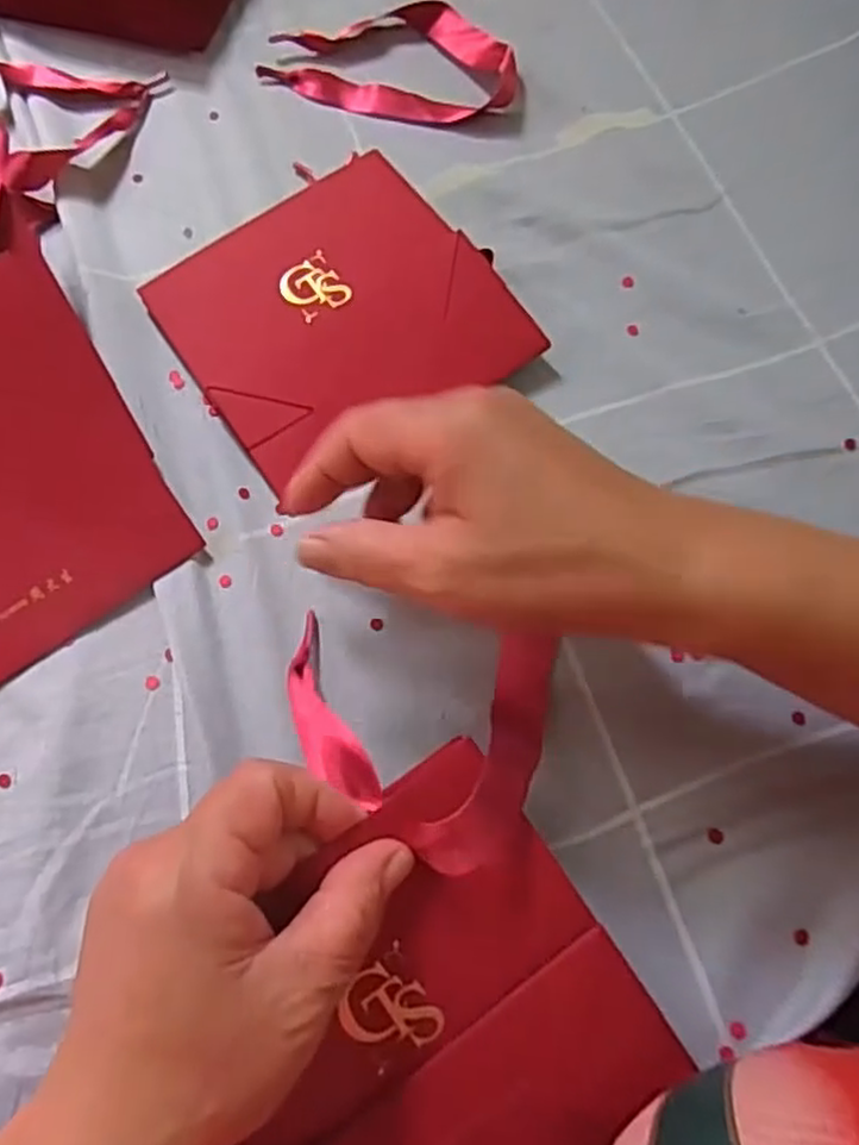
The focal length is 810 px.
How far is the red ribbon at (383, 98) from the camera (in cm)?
44.3
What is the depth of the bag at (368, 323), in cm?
37.0
